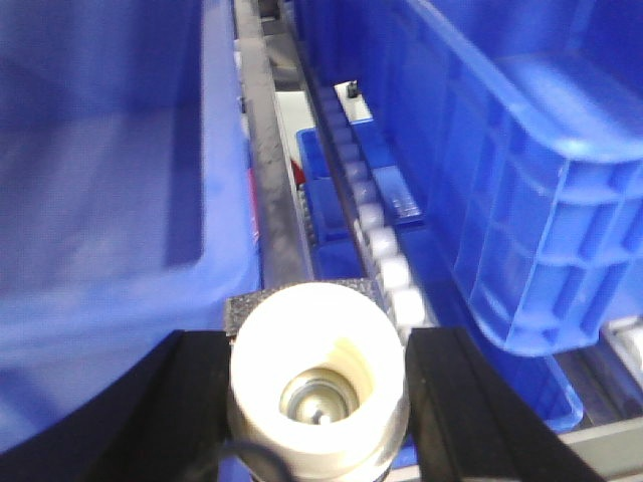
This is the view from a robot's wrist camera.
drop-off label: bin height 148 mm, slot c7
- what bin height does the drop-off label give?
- the label gives a bin height of 148 mm.
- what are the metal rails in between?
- two blue plastic bins
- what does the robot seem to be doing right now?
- handling a round white part near some bins
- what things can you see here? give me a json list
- ["blue plastic bin on the left", "blue plastic bin on the right", "white round object with a hole in the middle", "metal rails", "blue surface", "dark gripper parts"]
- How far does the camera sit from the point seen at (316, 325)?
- Estimated at 10.1cm.
